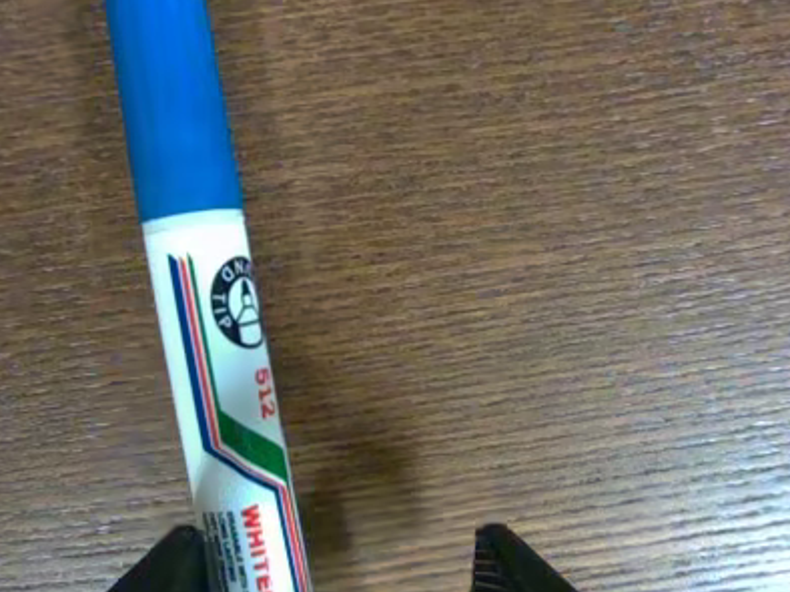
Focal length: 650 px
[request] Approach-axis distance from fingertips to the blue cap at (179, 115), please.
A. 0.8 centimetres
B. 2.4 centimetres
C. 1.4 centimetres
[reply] B
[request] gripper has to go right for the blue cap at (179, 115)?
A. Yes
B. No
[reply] B
